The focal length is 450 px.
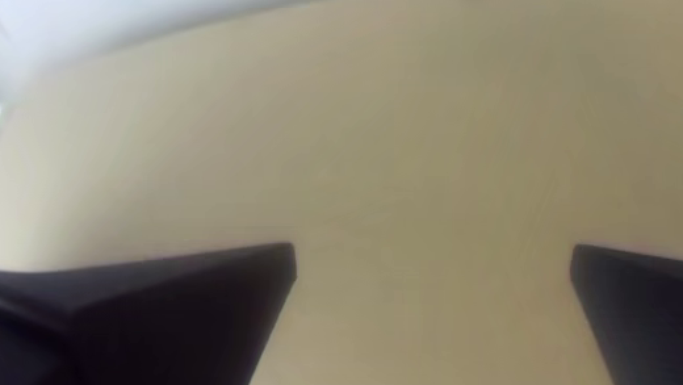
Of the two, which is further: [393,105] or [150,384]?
[393,105]

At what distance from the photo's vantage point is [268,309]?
100 millimetres

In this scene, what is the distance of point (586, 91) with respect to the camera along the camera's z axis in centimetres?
33.3

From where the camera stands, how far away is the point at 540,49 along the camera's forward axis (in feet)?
1.223

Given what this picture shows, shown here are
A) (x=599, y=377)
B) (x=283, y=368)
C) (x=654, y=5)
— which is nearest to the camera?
(x=599, y=377)

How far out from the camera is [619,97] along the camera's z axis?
318mm

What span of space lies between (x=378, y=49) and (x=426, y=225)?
8.08 inches

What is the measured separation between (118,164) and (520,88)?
44.9 cm

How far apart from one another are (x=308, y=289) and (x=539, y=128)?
22.1 cm

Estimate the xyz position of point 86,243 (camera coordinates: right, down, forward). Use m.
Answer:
(-0.289, 0.064, 0.447)

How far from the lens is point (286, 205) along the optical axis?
381 millimetres

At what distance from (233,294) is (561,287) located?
0.250 meters

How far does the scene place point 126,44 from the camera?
93.7 cm

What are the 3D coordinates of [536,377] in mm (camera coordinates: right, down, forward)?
(115, 120, 247)

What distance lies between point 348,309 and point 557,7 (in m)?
0.352

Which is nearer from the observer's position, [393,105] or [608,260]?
[608,260]

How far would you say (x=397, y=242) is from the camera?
0.330 m

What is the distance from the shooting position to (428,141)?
0.364 meters

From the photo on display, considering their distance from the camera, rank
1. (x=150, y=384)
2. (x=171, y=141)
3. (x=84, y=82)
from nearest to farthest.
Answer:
(x=150, y=384) < (x=171, y=141) < (x=84, y=82)

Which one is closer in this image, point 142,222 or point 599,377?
point 599,377

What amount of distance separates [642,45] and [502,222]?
0.228 meters

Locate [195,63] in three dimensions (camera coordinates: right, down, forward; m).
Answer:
(-0.194, -0.158, 0.546)

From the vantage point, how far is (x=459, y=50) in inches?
15.92
